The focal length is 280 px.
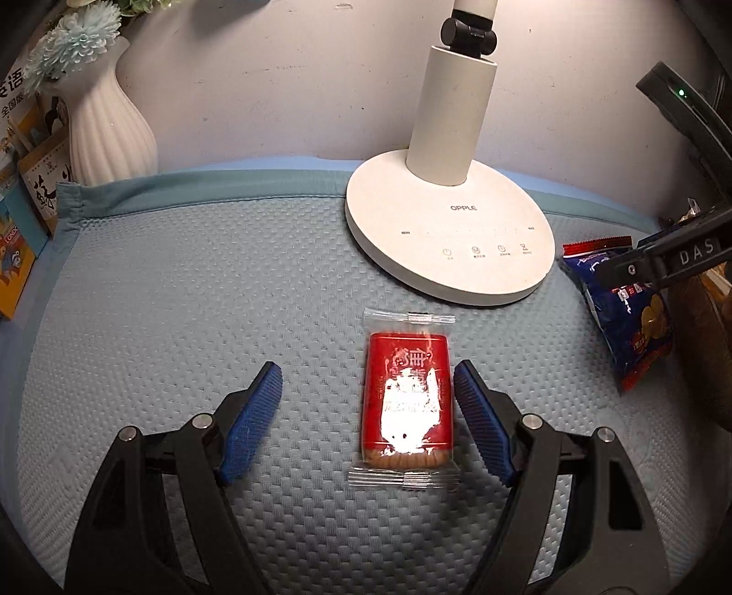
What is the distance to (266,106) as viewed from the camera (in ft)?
0.670

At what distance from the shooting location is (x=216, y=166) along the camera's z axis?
0.743ft

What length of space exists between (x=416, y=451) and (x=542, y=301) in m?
0.126

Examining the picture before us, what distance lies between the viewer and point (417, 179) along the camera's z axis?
193 millimetres

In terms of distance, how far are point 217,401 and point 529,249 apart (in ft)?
0.654

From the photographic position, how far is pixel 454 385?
11.4cm

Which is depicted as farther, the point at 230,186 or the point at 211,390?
the point at 230,186

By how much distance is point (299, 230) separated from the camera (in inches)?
6.80

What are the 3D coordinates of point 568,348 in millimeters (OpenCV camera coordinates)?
(125, 34, 138)

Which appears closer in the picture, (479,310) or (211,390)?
(211,390)

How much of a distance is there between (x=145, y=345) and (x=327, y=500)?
0.122 m

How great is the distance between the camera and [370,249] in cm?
15.6

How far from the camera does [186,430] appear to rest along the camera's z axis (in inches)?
2.51

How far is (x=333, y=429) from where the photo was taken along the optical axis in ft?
0.361

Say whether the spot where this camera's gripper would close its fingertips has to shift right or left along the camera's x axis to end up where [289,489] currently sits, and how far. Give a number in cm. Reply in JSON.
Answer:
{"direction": "left", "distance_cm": 3.1}

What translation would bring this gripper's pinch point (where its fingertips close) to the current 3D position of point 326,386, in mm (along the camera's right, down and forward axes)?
(-17, 7, -10)

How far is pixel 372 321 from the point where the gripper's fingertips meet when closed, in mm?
23

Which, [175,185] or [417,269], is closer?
[417,269]

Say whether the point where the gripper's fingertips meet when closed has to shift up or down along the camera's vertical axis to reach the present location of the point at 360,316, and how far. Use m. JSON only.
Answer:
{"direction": "up", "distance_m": 0.023}

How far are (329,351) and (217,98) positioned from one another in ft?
0.800

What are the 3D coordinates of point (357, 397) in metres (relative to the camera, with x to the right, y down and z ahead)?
(-0.003, 0.046, 0.119)

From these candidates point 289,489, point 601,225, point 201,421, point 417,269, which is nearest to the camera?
point 201,421

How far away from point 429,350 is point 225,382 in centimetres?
9.5

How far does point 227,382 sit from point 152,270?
9.8 cm

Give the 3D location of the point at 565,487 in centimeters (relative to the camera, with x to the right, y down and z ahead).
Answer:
(10.3, 10.0, 9.1)

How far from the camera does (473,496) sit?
93 mm

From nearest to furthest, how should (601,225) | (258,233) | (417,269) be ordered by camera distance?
(417,269), (258,233), (601,225)
